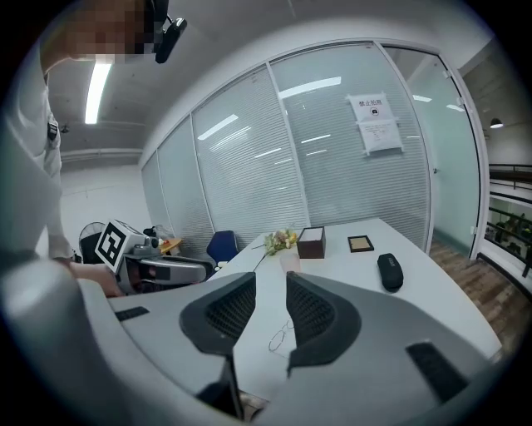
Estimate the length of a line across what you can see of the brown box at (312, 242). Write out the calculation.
Actual span ≈ 13.1 cm
Edges: (297, 242), (325, 242)
Span in the image = 325 - 297 = 28 px
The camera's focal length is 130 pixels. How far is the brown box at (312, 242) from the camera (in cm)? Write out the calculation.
Depth = focal length × actual span / span in the image = 130 × 13.1 / 28 = 60.8 cm
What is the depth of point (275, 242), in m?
0.75
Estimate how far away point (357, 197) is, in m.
0.85
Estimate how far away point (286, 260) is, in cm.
46.1
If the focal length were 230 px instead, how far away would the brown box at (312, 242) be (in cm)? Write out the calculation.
Depth = focal length × actual span / span in the image = 230 × 13.1 / 28 = 107.6 cm
